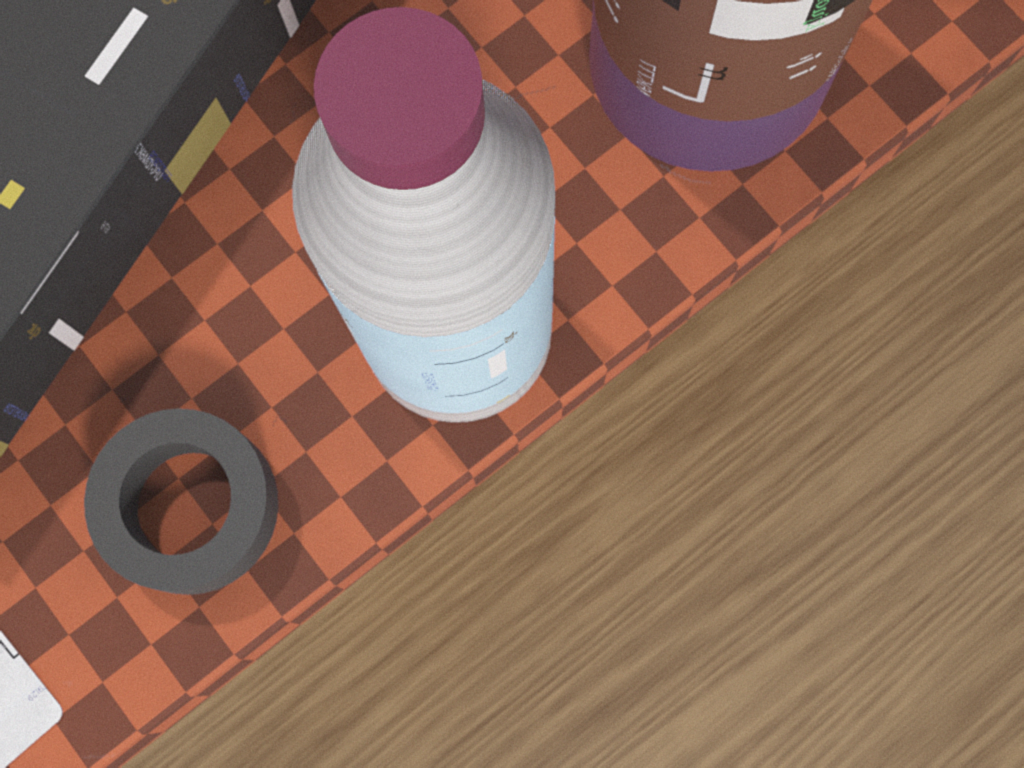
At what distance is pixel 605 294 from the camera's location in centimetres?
42.6

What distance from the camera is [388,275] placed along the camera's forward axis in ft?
0.939

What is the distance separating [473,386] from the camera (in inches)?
14.63

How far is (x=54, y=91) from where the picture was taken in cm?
39.3

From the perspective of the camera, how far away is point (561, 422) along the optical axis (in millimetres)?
1156

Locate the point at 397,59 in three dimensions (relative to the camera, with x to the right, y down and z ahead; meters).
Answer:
(-0.020, -0.058, 0.250)

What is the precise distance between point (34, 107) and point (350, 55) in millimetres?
178

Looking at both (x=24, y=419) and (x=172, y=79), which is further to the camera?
(x=24, y=419)

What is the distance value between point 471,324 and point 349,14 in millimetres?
177

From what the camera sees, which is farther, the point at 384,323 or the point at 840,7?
the point at 840,7

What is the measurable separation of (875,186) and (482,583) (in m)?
0.473

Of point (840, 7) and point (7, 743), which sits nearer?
point (840, 7)

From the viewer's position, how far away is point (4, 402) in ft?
1.317

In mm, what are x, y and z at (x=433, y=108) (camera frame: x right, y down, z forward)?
(-14, -49, 248)

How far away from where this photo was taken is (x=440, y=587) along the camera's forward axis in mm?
1130

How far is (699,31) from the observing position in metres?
0.345

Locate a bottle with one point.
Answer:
(429, 215)

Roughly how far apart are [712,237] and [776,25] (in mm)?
101
